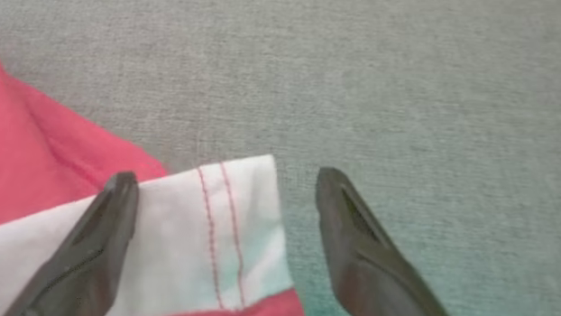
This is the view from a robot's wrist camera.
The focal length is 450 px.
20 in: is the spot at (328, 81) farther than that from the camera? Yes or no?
no
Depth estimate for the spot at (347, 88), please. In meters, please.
~0.18 m
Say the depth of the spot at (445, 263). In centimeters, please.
~14 cm
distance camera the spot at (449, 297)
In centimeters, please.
~14 cm
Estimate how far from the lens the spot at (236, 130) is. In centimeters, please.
~16 cm
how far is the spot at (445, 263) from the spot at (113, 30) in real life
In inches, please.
~6 in
